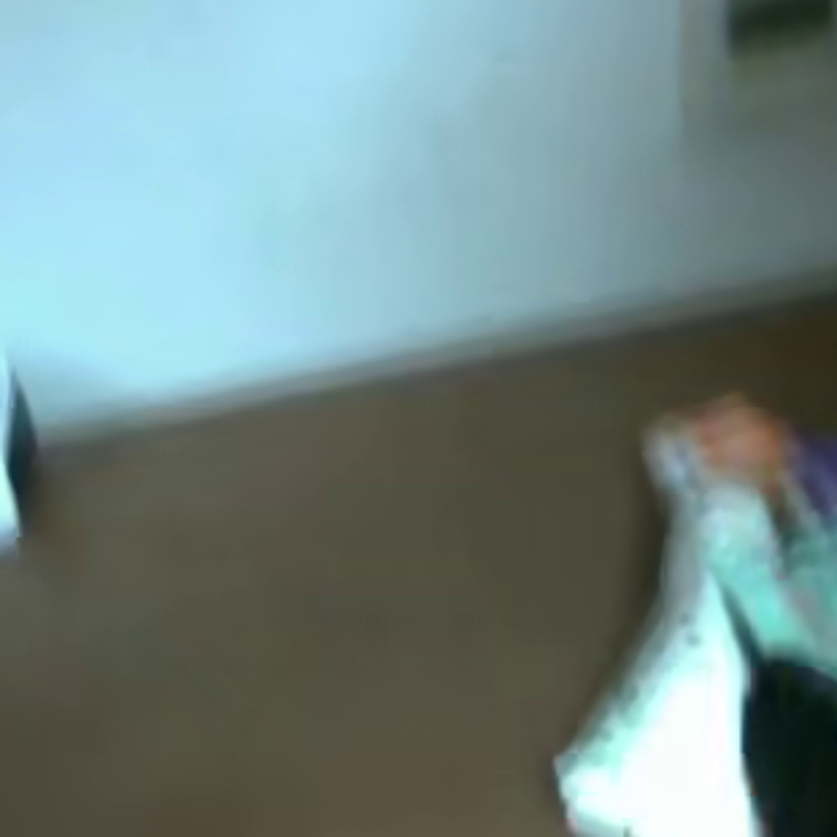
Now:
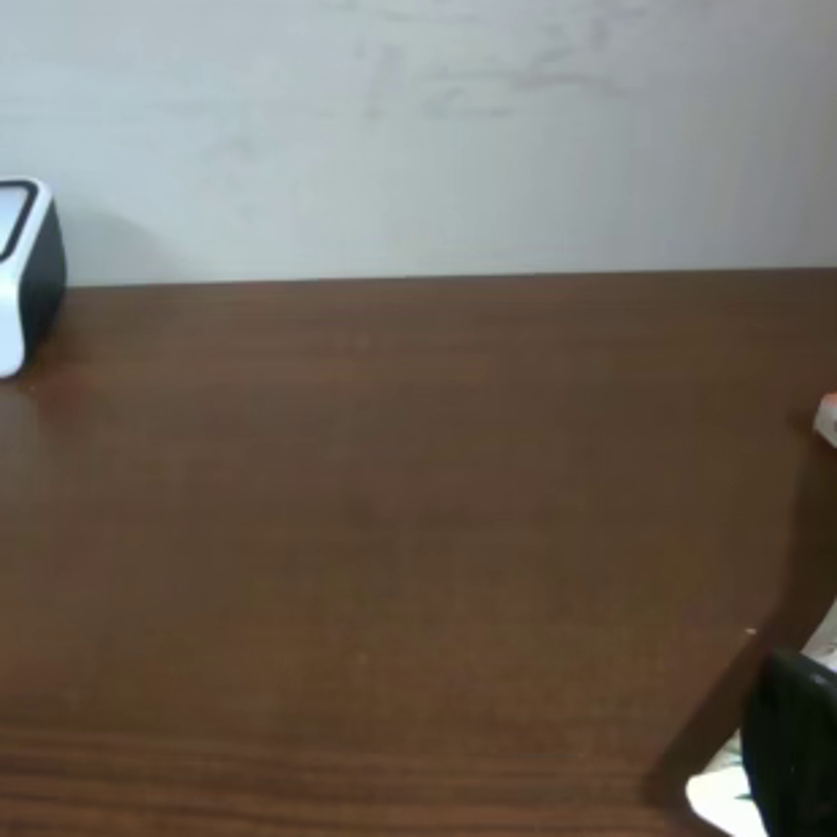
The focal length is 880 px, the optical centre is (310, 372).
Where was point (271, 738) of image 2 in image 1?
[280, 805]
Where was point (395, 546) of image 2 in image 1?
[345, 631]
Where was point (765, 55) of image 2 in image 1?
[570, 148]
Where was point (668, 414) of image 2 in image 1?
[537, 470]
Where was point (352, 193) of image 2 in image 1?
[260, 310]
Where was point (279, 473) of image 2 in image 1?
[247, 583]
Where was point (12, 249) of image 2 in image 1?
out of view
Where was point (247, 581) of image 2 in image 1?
[239, 683]
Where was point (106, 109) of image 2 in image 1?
[39, 281]
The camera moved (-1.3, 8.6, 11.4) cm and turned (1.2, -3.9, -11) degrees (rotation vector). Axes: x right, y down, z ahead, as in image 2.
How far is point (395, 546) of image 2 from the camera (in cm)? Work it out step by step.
In image 1: (345, 631)
Lens distortion: small
With the camera's turn undone = (345, 631) rotated by (-1.2, 3.9, 11) degrees = (353, 660)
Parallax in y = 660 - 546 = 114 px
Pixels from centre = 660 - 372 = 288 px
Depth = (focal length * move down - pixels from centre * move ahead) / parallax = (880 * 8.6 - 288 * 11.4) / 114 = (7568 - 3283.2) / 114 = 4284.8 / 114 = 37.6 cm
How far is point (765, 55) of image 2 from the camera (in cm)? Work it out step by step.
In image 1: (570, 148)
Lens distortion: small
With the camera's turn undone = (570, 148) rotated by (-1.2, 3.9, 11) degrees = (672, 223)
Parallax in y = 223 - 55 = 168 px
Pixels from centre = 223 - 372 = -149 px
Depth = (focal length * move down - pixels from centre * move ahead) / parallax = (880 * 8.6 - (-149) * 11.4) / 168 = (7568 - (-1698.6)) / 168 = 9266.6 / 168 = 55.2 cm
